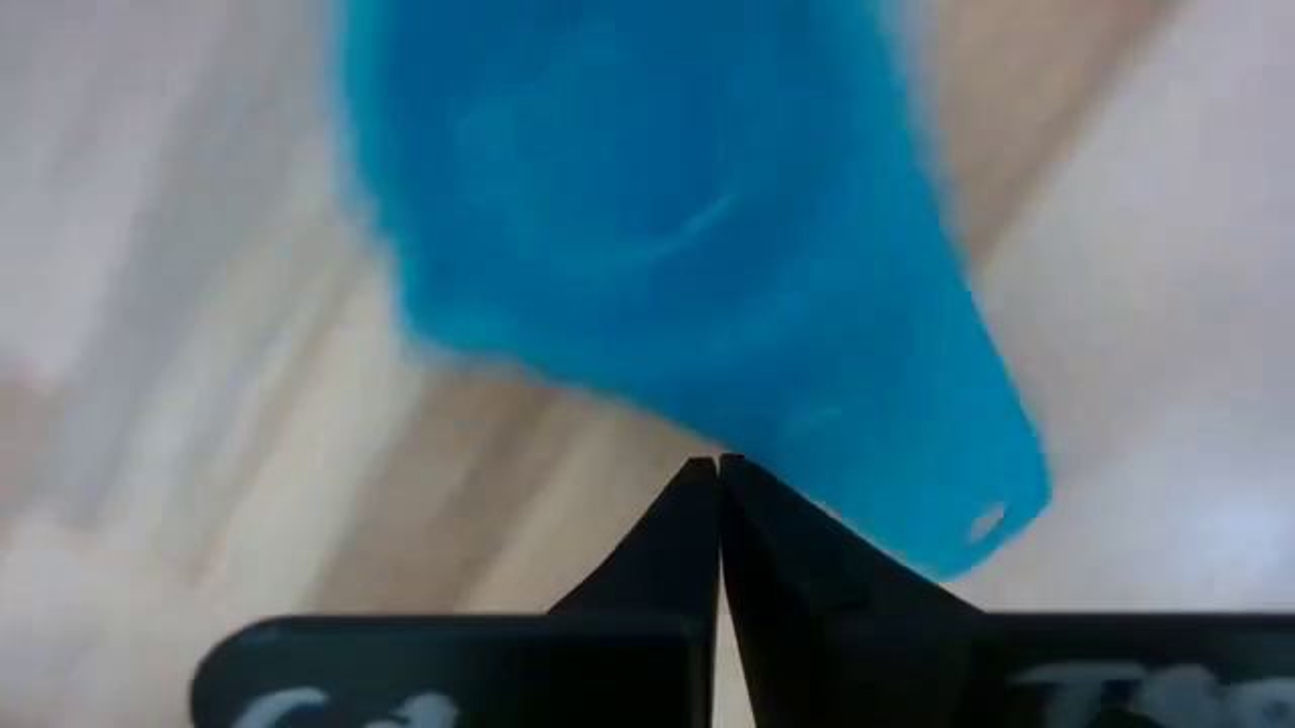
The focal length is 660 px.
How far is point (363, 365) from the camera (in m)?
0.125
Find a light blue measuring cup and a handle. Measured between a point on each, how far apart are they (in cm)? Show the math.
Light blue measuring cup: at (648, 223), depth ≈ 11.7 cm
Handle: at (812, 437), depth ≈ 12.6 cm
Gap in the image plane ≈ 5.0 cm
Depth gap = 12.6 − 11.7 = 0.9 cm
Straight-line distance = √(gap in the image plane² + depth gap²) = √(5.0² + 0.9²) = 5.1 cm
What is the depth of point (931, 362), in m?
0.121
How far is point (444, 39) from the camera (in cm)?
11.0
